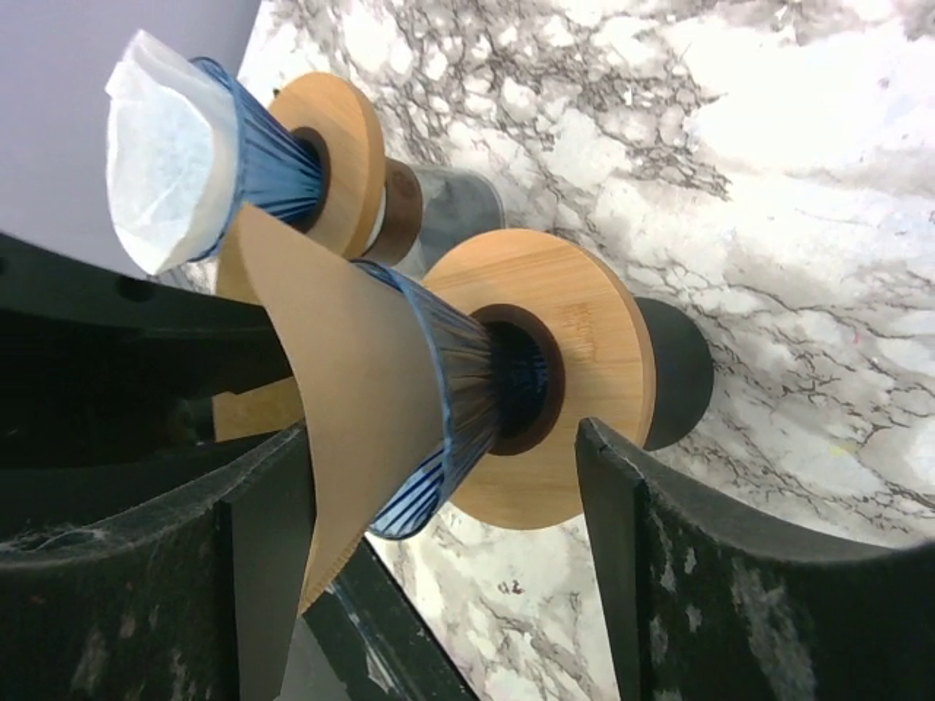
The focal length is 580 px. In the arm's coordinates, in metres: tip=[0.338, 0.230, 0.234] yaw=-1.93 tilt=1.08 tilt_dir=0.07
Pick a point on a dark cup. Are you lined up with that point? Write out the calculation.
Dark cup: pixel (675, 374)
Where the gripper would land, going straight down: (695, 405)
Offset right in the picture ≈ -0.004 m
Offset up in the picture ≈ 0.016 m
Picture right, in the arm's axes = (cos(yaw), sin(yaw)) = (cos(-1.93), sin(-1.93)) = (-0.352, -0.936)
Picture up, in the arm's axes = (-sin(yaw), cos(yaw)) = (0.936, -0.352)
Move = offset right * picture right + offset up * picture up = -0.004 * (-0.352, -0.936) + 0.016 * (0.936, -0.352) = (0.016, -0.002) m
New position = tip + move = (0.338, 0.230) + (0.016, -0.002) = (0.354, 0.228) m
Length of the move = sqrt(0.016^2 + (-0.002)^2) = 0.016 m
Lined up (within 0.02 m)? 0.016 < 0.02, so yes
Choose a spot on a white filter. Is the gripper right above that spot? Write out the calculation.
White filter: pixel (168, 146)
Where the gripper would land, going straight down: (695, 405)
Offset right in the picture ≈ -0.176 m
Offset up in the picture ≈ 0.128 m
Picture right, in the arm's axes = (cos(yaw), sin(yaw)) = (cos(-1.93), sin(-1.93)) = (-0.352, -0.936)
Picture up, in the arm's axes = (-sin(yaw), cos(yaw)) = (0.936, -0.352)
Move = offset right * picture right + offset up * picture up = -0.176 * (-0.352, -0.936) + 0.128 * (0.936, -0.352) = (0.182, 0.120) m
New position = tip + move = (0.338, 0.230) + (0.182, 0.120) = (0.520, 0.350) m
Length of the move = sqrt(0.182^2 + 0.120^2) = 0.218 m
Lined up (within 0.02 m)? 0.218 >= 0.02, so no
